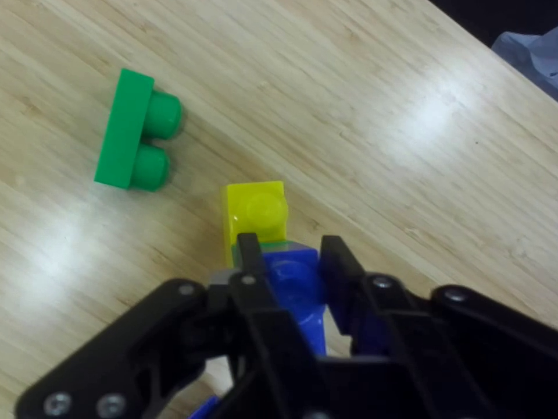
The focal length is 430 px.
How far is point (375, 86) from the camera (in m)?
0.281
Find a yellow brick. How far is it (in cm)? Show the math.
Pixel: (253, 201)
Endpoints: (224, 225), (286, 221)
Size in pixels = √((286 − 224)² + (225 − 221)²) = 62 px
Physical size ≈ 3.4 cm
Depth = focal length × physical size ÷ size in pixels = 430 × 3.4 ÷ 62 = 23.6 cm
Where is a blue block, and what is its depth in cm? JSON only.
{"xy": [292, 258], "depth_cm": 17.5}
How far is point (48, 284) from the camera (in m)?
0.262
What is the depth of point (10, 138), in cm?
25.7
